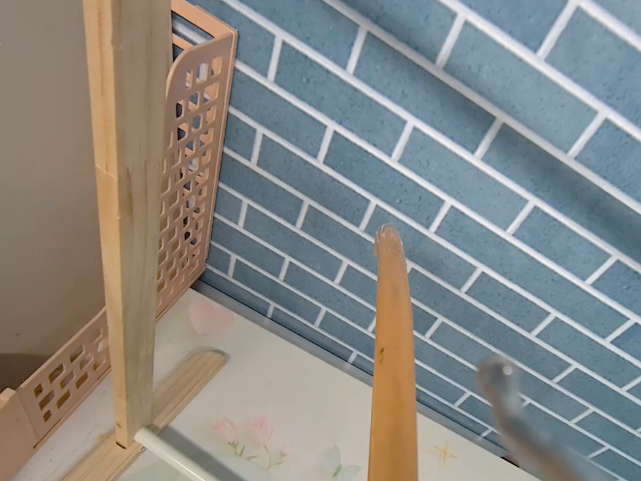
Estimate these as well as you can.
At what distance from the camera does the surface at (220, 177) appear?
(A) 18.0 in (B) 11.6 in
(A)

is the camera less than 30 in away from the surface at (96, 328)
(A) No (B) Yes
(B)

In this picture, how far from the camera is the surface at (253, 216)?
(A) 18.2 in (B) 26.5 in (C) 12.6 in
(A)

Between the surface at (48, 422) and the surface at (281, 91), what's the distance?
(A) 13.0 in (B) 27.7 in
(A)

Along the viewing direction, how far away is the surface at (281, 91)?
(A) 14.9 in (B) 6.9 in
(A)

